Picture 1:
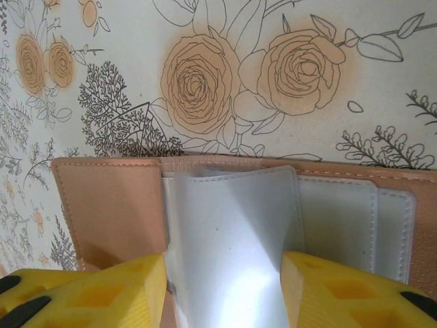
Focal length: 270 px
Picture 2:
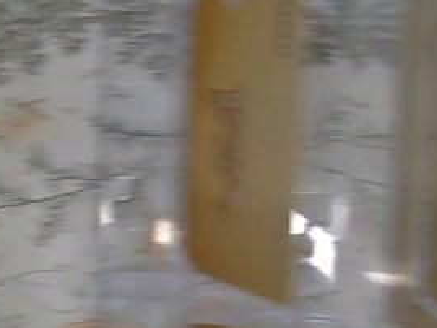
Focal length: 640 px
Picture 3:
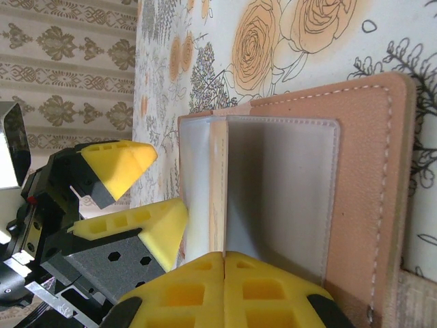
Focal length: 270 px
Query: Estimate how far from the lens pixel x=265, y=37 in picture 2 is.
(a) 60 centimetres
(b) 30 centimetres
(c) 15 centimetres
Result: (c) 15 centimetres
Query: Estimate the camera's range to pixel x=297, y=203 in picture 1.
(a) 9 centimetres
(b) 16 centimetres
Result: (a) 9 centimetres
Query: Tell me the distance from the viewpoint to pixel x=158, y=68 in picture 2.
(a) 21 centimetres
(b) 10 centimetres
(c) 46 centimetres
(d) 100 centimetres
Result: (a) 21 centimetres
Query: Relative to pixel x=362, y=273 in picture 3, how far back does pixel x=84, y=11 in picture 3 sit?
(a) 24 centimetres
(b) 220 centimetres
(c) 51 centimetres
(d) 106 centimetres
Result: (c) 51 centimetres
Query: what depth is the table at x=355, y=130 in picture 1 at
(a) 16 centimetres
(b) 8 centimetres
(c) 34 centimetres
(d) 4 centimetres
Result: (b) 8 centimetres
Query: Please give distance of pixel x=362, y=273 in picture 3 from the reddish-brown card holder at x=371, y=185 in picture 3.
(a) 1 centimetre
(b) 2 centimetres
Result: (b) 2 centimetres
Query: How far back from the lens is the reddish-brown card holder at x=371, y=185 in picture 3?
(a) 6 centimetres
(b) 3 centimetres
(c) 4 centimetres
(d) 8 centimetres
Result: (a) 6 centimetres
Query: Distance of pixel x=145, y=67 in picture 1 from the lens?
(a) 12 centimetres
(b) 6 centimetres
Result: (a) 12 centimetres
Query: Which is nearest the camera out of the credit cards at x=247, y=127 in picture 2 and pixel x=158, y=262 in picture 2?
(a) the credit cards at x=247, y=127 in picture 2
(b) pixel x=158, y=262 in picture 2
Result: (a) the credit cards at x=247, y=127 in picture 2
